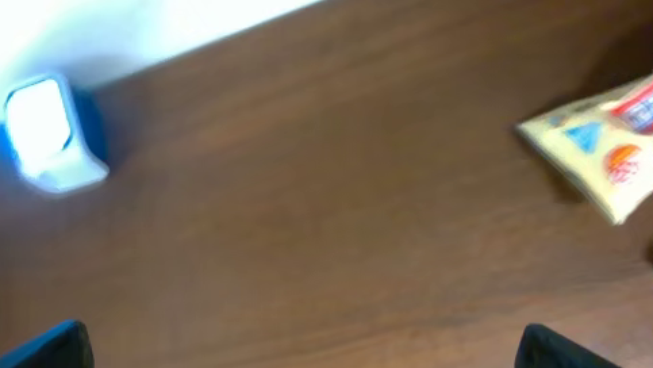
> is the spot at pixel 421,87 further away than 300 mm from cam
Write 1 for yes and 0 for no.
1
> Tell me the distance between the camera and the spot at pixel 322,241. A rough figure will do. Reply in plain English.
The distance from the camera to the spot at pixel 322,241 comes out to 487 mm.
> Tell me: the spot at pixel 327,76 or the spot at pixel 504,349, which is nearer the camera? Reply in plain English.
Of the spot at pixel 327,76 and the spot at pixel 504,349, the lower depth value goes to the spot at pixel 504,349.
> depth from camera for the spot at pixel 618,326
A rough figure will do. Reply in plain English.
The camera is separated from the spot at pixel 618,326 by 417 mm.
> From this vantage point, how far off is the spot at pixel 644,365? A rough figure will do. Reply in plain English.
The depth at the spot at pixel 644,365 is 406 mm.
